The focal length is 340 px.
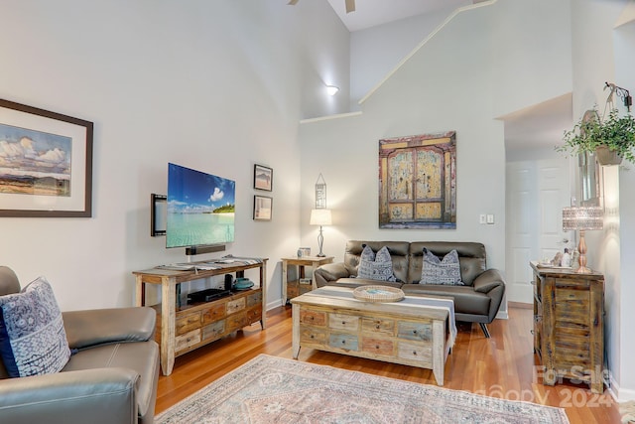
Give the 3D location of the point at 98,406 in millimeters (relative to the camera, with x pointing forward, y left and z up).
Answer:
(1105, 709, -630)

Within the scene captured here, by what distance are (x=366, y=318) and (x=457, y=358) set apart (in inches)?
35.7

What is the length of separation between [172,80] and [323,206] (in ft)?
8.67

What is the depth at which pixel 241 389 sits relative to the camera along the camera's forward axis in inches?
88.4

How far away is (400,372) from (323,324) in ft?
2.18

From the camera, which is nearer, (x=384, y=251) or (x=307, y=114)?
(x=384, y=251)

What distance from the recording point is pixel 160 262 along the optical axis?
9.70 ft

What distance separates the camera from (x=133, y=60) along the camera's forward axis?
2.72 metres

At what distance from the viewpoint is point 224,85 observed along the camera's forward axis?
3691 millimetres

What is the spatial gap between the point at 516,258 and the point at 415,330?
3.11 m

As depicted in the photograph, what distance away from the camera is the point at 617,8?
7.00ft

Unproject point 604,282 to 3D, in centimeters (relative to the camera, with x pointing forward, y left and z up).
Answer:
(239, -202, -49)

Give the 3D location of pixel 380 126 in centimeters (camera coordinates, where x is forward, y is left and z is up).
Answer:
(472, -87, 118)

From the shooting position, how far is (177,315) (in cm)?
254

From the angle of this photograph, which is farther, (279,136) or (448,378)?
(279,136)

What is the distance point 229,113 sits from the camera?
12.3 feet

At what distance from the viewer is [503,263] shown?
402 cm

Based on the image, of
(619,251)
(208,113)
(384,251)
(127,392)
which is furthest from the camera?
(384,251)

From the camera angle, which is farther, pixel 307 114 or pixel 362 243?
pixel 307 114

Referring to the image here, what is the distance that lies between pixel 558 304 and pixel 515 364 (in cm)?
67

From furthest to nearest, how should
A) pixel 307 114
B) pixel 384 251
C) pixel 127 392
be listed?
1. pixel 307 114
2. pixel 384 251
3. pixel 127 392

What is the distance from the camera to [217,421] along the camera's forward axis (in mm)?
1885

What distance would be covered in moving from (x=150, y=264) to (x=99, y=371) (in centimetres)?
184
